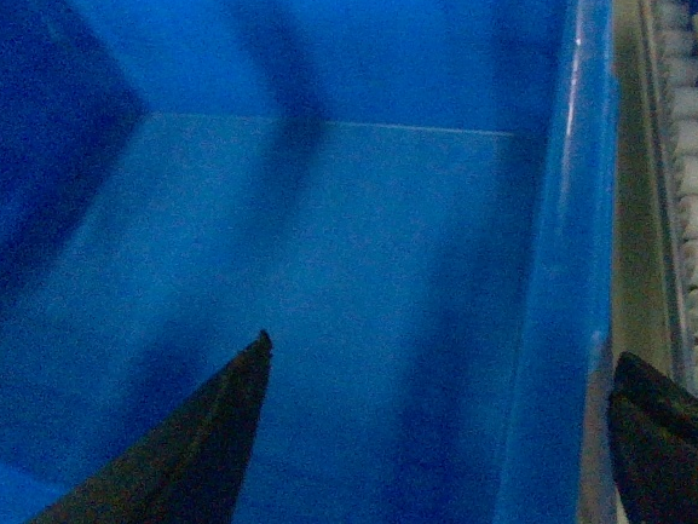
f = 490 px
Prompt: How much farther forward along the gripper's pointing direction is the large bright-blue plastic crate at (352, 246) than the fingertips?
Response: 19.3 cm

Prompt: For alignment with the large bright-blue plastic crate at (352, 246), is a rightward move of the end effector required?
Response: No

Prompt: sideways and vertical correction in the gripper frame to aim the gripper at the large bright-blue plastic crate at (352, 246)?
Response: 3.3 cm left and 8.8 cm down

